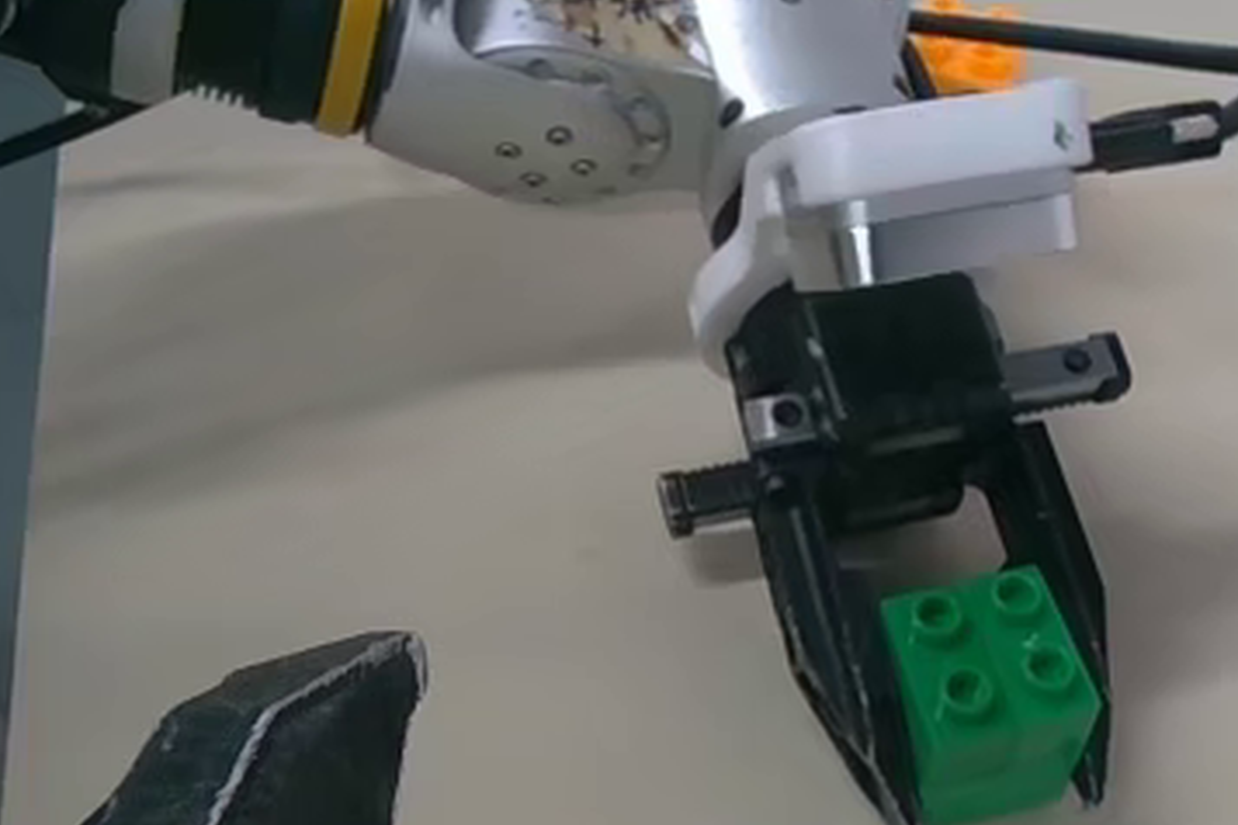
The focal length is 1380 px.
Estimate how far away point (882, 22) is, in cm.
28.8
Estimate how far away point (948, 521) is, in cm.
29.5
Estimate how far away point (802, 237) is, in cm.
23.2
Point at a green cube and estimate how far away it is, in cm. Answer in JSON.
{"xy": [996, 684], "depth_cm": 23.4}
